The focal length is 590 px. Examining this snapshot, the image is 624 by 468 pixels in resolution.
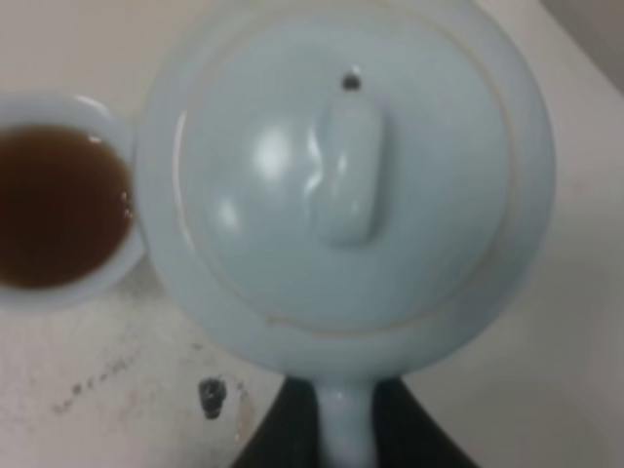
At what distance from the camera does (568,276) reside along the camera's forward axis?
0.221 m

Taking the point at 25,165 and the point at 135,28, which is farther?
the point at 135,28

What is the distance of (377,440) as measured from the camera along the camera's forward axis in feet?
0.330

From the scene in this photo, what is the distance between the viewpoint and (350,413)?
3.89 inches

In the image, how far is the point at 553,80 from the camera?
0.244 m

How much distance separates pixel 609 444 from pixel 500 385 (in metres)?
0.044

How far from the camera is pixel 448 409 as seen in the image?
0.198 m

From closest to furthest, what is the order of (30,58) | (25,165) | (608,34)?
(25,165), (30,58), (608,34)

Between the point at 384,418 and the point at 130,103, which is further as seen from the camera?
the point at 130,103

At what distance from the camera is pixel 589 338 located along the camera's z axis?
21.6 cm

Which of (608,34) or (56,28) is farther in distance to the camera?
(608,34)

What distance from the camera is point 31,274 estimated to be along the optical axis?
0.499 ft

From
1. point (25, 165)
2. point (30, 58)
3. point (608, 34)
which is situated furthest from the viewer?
point (608, 34)

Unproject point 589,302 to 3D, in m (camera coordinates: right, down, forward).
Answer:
(0.101, 0.025, 0.220)

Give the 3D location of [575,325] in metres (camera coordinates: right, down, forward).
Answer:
(0.095, 0.032, 0.217)

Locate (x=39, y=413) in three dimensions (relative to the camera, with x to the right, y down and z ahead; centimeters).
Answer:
(-8.0, 5.2, 17.5)

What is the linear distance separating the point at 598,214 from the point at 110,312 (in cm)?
18.1

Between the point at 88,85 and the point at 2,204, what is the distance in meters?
0.062

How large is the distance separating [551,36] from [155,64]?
16.2 centimetres

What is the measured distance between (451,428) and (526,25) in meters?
0.165

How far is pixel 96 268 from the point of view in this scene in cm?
15.5

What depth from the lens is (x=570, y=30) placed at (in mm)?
255
